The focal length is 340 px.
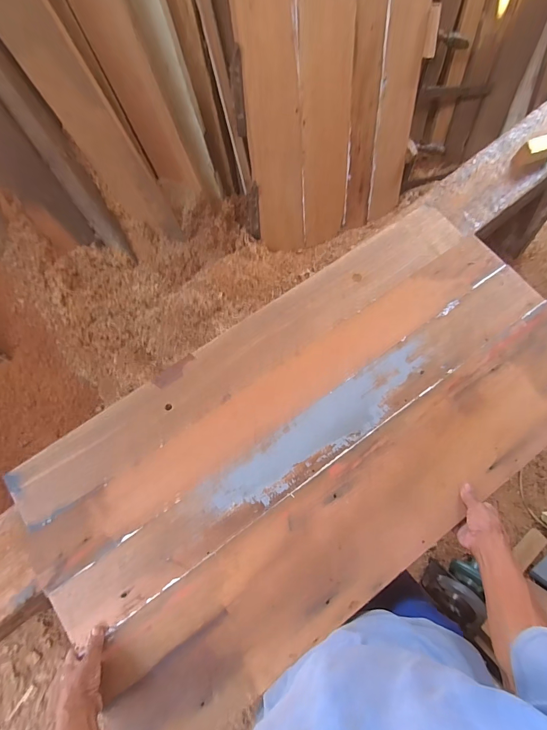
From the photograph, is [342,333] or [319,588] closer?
[319,588]

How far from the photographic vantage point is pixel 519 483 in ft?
3.805

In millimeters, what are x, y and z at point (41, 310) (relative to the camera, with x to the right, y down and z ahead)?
(-655, -127, 1114)

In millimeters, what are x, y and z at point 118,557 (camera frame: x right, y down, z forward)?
(-286, 372, 611)

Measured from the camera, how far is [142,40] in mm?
1039

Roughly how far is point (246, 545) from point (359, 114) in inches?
51.10

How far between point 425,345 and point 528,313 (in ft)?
0.840

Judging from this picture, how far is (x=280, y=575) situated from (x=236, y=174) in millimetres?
1278

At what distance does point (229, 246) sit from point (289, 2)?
1.888ft

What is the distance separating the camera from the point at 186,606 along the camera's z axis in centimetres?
55.8

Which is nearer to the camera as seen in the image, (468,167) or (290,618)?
(290,618)

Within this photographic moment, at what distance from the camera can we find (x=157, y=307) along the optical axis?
125.7cm

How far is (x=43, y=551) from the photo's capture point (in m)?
0.633

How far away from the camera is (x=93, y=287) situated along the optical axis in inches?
45.97

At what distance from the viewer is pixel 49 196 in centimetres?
107.2

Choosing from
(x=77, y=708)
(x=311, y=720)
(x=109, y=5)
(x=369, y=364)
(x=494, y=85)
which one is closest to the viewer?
(x=311, y=720)

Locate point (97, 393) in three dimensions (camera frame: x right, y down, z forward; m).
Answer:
(-0.569, 0.123, 1.196)

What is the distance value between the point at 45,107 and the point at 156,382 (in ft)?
2.216

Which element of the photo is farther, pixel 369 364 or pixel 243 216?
pixel 243 216

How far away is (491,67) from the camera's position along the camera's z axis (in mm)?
1353

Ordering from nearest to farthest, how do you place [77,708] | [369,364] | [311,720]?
[311,720] → [77,708] → [369,364]

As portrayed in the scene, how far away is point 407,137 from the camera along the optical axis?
1.314m

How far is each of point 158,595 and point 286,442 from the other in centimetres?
37.1
